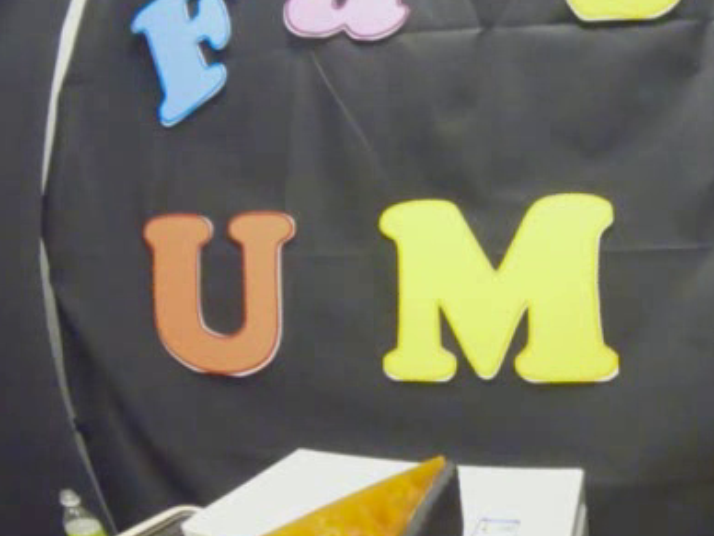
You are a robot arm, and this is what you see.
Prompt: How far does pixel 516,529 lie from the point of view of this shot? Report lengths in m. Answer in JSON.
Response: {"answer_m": 0.55}

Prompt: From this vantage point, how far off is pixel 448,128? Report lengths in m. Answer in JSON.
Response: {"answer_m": 0.87}

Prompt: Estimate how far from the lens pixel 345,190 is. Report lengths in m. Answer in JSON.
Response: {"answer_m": 0.92}

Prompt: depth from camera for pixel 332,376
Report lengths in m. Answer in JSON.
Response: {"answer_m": 0.90}

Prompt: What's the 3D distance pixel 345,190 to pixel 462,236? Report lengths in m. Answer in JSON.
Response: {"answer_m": 0.20}

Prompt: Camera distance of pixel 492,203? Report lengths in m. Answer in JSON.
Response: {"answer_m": 0.84}

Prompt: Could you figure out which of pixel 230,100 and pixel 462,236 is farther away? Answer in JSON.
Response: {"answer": "pixel 230,100"}

